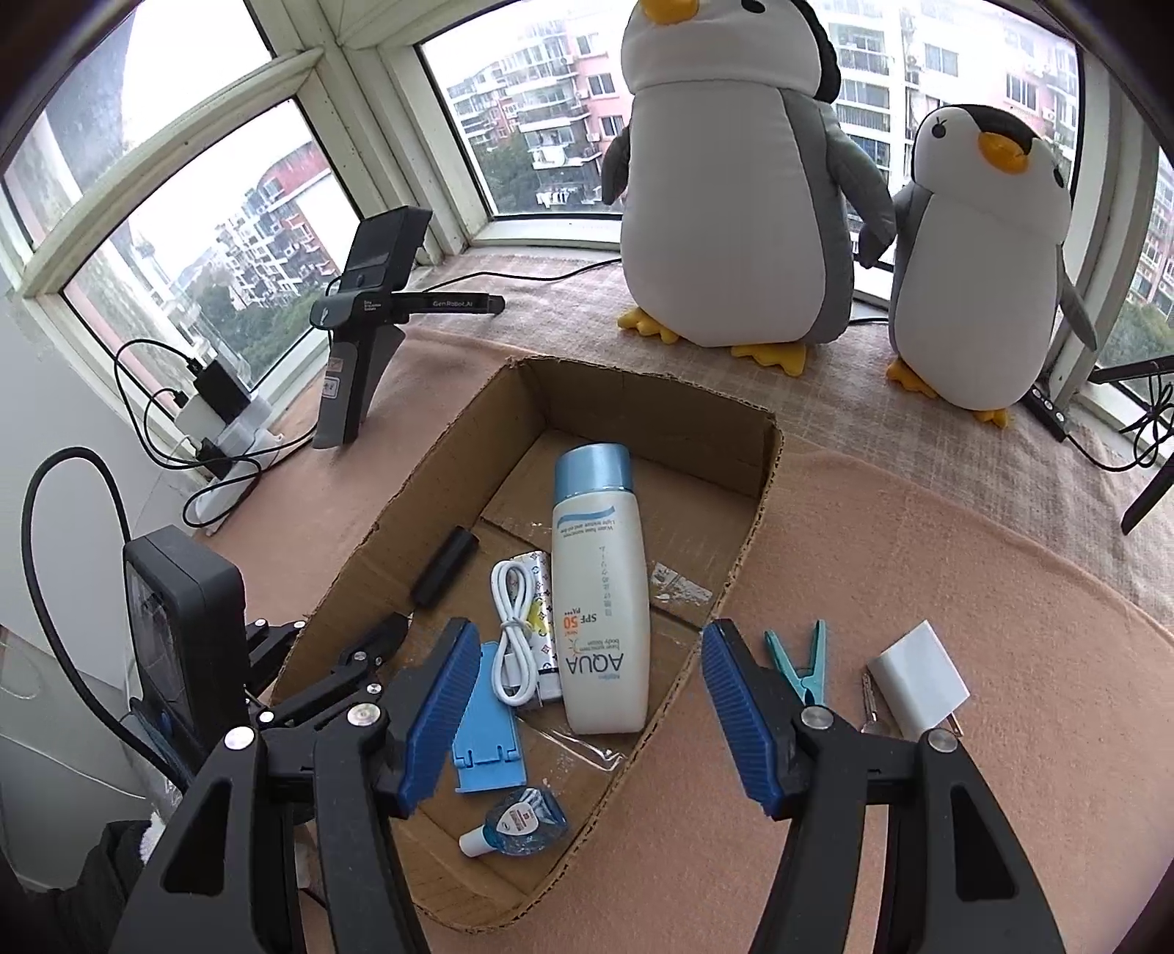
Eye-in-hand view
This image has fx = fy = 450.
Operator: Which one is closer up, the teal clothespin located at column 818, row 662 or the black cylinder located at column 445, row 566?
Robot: the teal clothespin
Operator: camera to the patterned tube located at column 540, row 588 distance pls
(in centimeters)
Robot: 24 centimeters
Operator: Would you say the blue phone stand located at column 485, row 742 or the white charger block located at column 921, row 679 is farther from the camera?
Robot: the blue phone stand
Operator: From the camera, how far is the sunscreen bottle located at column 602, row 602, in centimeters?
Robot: 20 centimeters
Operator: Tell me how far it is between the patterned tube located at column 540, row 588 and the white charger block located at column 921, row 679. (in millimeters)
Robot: 197 millimeters
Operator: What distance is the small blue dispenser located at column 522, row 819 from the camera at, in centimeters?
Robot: 16 centimeters
